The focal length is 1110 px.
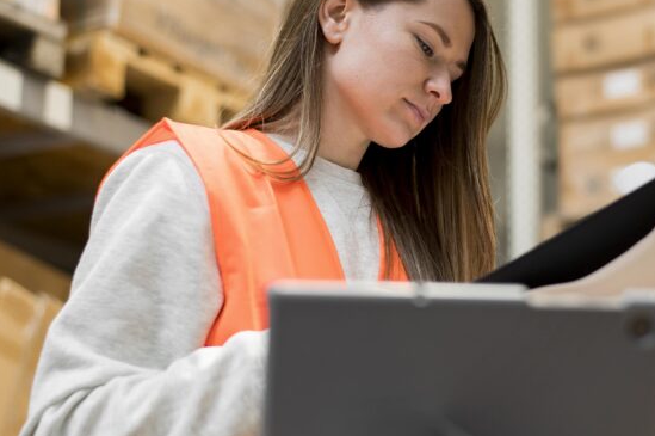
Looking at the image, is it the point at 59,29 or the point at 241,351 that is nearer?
the point at 241,351

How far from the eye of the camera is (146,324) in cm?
139

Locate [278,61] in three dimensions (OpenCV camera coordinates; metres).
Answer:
(-0.08, -0.27, 1.92)

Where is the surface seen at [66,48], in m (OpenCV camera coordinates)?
(-0.82, -0.53, 3.53)

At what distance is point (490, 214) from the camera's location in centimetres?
205

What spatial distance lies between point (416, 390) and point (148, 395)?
1.38 feet

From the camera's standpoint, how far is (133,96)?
13.3 feet

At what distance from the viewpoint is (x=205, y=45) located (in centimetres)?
381

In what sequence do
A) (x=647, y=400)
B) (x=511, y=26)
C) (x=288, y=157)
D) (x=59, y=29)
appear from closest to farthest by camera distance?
1. (x=647, y=400)
2. (x=288, y=157)
3. (x=59, y=29)
4. (x=511, y=26)

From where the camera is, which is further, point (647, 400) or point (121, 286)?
point (121, 286)

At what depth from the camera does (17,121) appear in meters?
3.51

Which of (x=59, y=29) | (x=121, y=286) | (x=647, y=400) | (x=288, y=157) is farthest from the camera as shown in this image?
(x=59, y=29)

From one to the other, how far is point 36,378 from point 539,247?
0.65 meters

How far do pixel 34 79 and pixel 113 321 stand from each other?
2.19m

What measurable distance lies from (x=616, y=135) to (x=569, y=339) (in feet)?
11.8

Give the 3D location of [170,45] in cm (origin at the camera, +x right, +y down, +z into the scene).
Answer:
(-51, -56, 365)

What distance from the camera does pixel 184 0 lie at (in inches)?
145

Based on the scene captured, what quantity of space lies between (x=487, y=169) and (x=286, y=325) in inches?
50.1

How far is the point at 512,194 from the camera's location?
16.9ft

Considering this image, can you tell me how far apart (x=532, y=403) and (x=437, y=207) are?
1.10 m

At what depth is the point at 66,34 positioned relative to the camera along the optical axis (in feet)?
11.5

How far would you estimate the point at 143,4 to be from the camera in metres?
3.52

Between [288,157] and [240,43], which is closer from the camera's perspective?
[288,157]
